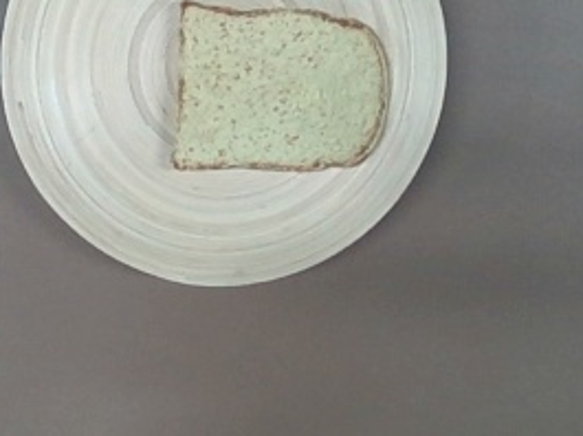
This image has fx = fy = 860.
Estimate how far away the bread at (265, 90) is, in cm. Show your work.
Real size ~ 14.2 cm
Opposite edges: (178, 85), (385, 97)
Size in the image = sqrt((385 - 178)**2 + (97 - 85)**2) = 207 px
Depth = focal length * real size / size in the image = 860 * 14.2 / 207 = 59.0 cm
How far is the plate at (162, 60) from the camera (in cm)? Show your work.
Real size ~ 30.3 cm
Opposite edges: (3, 60), (445, 60)
Size in the image = 445 - 3 = 442 px
Depth = focal length * real size / size in the image = 860 * 30.3 / 442 = 59.0 cm
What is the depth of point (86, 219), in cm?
61.1
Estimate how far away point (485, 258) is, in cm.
64.2
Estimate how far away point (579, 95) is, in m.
0.616
